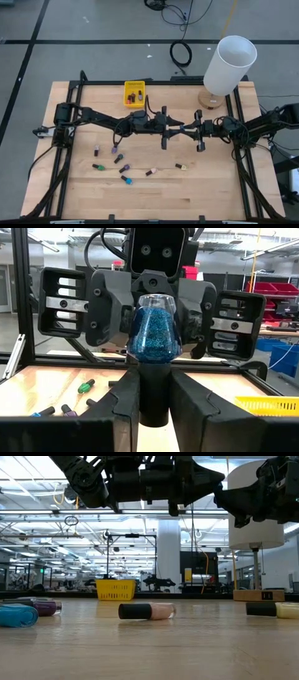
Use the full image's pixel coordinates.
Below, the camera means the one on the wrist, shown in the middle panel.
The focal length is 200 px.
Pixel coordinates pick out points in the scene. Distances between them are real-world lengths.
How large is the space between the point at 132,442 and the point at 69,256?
5627 mm

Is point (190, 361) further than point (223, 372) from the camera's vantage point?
Yes

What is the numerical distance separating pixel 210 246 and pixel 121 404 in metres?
5.415

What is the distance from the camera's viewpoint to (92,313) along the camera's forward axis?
0.494 feet

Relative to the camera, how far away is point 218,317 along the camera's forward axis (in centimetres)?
17.9

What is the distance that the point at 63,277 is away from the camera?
167mm

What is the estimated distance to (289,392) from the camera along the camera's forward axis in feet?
8.524

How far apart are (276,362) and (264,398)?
3.129 m

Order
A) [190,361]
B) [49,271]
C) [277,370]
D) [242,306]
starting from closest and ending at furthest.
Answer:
[49,271] < [242,306] < [190,361] < [277,370]

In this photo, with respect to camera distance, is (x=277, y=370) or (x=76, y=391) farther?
(x=277, y=370)

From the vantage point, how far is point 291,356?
116.98 inches

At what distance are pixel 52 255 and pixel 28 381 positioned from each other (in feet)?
17.430

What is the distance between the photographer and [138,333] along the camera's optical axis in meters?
0.095

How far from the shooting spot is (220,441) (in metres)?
0.053

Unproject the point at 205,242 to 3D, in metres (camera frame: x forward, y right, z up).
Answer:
(4.691, 1.261, 2.232)

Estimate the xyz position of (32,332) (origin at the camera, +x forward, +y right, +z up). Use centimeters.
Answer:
(62.9, -38.9, 2.6)

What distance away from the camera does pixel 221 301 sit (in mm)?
181
